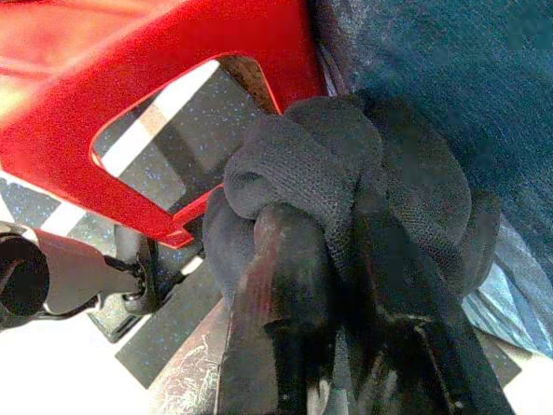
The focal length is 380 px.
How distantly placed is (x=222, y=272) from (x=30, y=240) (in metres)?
0.354

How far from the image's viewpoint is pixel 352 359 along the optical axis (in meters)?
0.071

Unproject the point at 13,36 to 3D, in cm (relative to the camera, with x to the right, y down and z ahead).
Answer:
(-17.3, -11.2, 24.2)

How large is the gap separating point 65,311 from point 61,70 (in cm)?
31.1

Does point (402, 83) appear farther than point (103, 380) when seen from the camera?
No

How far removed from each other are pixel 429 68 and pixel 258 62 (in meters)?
0.168

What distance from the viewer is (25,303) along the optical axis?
360 millimetres

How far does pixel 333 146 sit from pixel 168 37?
0.204 metres

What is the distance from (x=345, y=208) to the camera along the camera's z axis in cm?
7.7

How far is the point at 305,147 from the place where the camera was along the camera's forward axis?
86mm

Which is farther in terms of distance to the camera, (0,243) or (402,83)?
(0,243)

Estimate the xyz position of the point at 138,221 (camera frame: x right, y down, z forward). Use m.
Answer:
(-0.179, 0.018, 0.481)

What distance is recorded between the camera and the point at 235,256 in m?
0.115

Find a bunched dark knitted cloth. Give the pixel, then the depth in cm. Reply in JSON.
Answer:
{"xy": [343, 168], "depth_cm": 8.6}

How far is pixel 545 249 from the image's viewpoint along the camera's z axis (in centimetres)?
21.2

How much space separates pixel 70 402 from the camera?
2.355 ft

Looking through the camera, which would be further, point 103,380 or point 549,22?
point 103,380

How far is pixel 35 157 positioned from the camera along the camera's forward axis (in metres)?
0.270

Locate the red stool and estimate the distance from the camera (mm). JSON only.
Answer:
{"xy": [139, 74], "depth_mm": 263}
